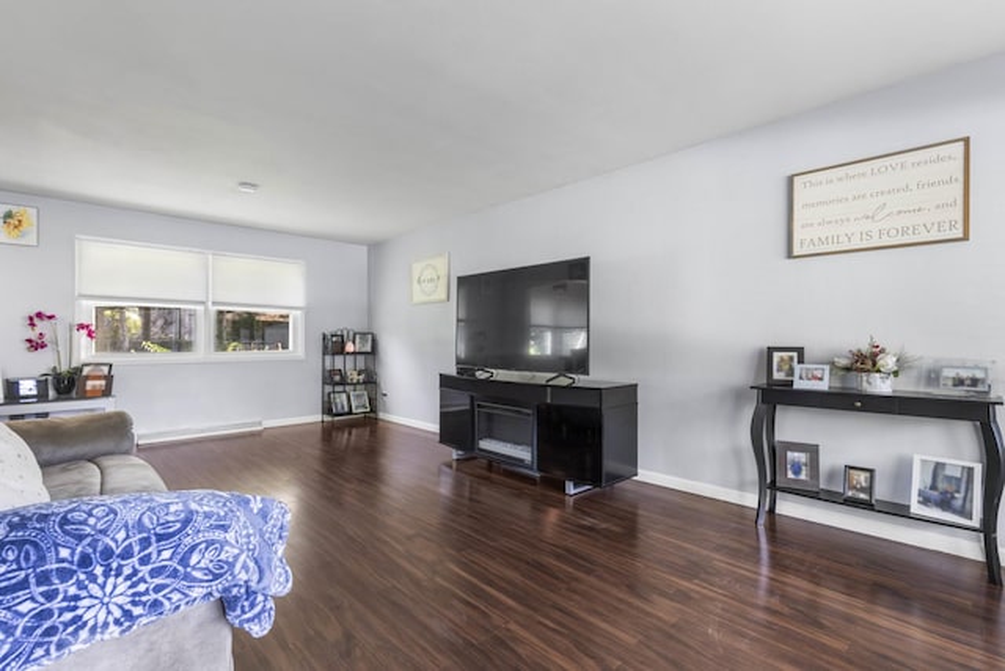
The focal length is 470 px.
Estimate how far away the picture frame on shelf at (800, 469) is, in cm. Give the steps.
Edge pixels: (797, 442), (797, 489)
Actual size ~ 26.7 cm
Size in the image = 489 - 442 = 47 px
Depth = focal length * actual size / size in the image = 470 * 26.7 / 47 = 267.0 cm
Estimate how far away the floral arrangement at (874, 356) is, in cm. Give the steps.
Edge pixels: (833, 359), (905, 366)
Actual size ~ 37.3 cm
Size in the image = sqrt((905 - 833)**2 + (366 - 359)**2) = 72 px
Depth = focal length * actual size / size in the image = 470 * 37.3 / 72 = 243.5 cm
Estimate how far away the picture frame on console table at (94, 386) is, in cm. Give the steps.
Edge pixels: (76, 386), (112, 386)
Actual size ~ 32.0 cm
Size in the image = 112 - 76 = 36 px
Depth = focal length * actual size / size in the image = 470 * 32.0 / 36 = 417.8 cm
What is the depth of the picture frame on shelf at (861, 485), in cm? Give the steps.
Edge pixels: (863, 466), (863, 503)
Actual size ~ 19.2 cm
Size in the image = 503 - 466 = 37 px
Depth = focal length * actual size / size in the image = 470 * 19.2 / 37 = 243.9 cm
